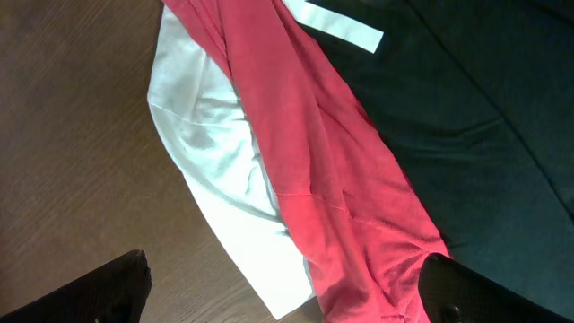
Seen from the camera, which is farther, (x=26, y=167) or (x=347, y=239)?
(x=26, y=167)

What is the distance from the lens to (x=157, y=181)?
25.5cm

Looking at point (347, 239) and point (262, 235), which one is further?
point (262, 235)

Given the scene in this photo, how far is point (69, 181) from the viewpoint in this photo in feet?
0.87

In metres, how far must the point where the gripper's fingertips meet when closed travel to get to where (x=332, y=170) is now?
0.13

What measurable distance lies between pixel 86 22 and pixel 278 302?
289 millimetres

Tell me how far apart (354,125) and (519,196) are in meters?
0.12

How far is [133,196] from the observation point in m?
0.26

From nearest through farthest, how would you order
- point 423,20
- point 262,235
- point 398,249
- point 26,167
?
point 423,20
point 398,249
point 262,235
point 26,167

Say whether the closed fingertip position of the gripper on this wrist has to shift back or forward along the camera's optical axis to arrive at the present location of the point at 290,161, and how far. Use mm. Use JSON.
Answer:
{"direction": "forward", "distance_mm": 125}

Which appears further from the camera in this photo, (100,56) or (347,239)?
(100,56)

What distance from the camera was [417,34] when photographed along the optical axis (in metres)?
0.20

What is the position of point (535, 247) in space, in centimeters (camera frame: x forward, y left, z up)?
(20.9, -18.3, -6.3)

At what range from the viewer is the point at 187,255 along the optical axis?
0.26 m

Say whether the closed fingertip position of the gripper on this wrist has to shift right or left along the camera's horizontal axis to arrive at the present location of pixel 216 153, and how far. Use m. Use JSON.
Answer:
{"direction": "left", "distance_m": 0.055}

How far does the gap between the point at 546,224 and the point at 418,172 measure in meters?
0.10

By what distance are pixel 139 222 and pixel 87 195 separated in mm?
55

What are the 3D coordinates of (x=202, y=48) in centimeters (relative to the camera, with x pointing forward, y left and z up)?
(22.7, 6.4, 8.7)

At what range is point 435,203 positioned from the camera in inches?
8.44

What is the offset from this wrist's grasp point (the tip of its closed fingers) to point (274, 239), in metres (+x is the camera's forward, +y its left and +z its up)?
(0.151, 0.008, -0.032)

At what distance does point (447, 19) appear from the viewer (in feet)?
0.64

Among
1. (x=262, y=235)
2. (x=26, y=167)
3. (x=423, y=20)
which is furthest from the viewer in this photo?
(x=26, y=167)

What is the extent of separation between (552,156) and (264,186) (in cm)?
20.4

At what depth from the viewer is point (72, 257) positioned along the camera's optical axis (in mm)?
278

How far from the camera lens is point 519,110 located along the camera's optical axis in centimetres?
19.3

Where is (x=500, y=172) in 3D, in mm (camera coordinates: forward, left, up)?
(201, -151, -9)

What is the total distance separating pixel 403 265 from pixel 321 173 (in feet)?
0.32
